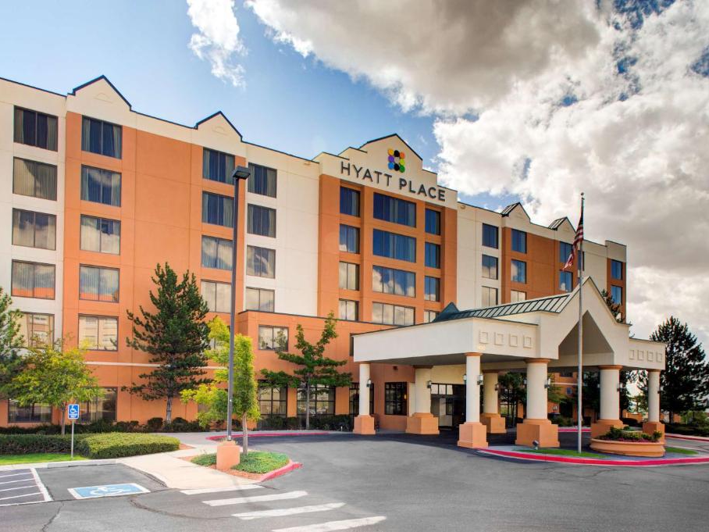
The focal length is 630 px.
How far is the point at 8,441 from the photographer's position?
28.0 m

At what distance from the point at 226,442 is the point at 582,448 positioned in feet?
62.9

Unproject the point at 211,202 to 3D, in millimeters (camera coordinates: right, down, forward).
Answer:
(-10222, -4516, 45106)

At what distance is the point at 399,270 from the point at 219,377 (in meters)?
30.3

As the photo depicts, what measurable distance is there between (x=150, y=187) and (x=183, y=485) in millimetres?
27191

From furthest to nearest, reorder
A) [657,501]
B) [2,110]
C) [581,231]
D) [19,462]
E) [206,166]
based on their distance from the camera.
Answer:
[206,166] → [2,110] → [581,231] → [19,462] → [657,501]

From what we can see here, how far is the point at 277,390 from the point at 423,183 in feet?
78.1

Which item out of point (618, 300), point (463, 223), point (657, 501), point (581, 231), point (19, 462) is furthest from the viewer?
point (618, 300)

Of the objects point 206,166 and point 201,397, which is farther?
point 206,166

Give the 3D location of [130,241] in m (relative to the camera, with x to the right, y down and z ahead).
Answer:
(-14.43, -1.56, 40.84)

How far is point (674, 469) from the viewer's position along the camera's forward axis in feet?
82.6

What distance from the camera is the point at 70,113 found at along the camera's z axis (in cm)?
3940

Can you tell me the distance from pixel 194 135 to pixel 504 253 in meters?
33.7

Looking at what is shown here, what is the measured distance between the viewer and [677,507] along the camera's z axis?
654 inches

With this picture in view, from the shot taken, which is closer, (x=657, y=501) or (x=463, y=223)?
(x=657, y=501)

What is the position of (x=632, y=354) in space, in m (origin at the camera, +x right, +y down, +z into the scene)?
(16.91, 5.37, 38.21)

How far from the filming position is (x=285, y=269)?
4793 cm

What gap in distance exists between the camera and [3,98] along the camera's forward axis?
37.4 m

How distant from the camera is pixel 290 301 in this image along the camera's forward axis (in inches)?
1888

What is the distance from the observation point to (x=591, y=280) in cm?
3506

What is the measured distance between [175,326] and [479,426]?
18.5 m

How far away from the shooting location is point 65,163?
1539 inches

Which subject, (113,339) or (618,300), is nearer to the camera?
(113,339)
